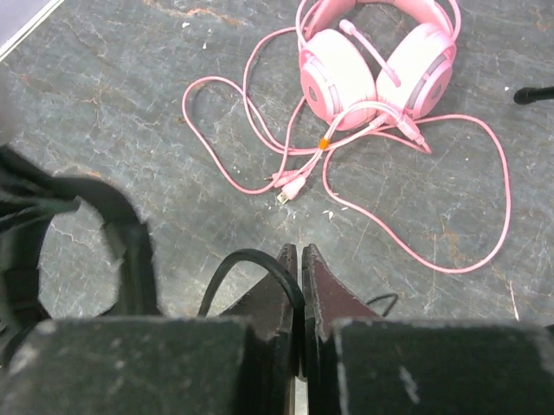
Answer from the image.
the surface at (184, 21) range from camera (inches):
21
distance camera to the surface at (456, 83) (inches):
17
more remote of the surface at (323, 126) and the surface at (422, 68):
surface at (323, 126)
Euclidean the surface at (184, 21)–the surface at (209, 342) (inches):
22
the surface at (315, 233) depth value (inches):
17
distance from the surface at (472, 62) to the surface at (315, 233) (inches):
11
front-most of the surface at (209, 342), the surface at (472, 62):
surface at (209, 342)
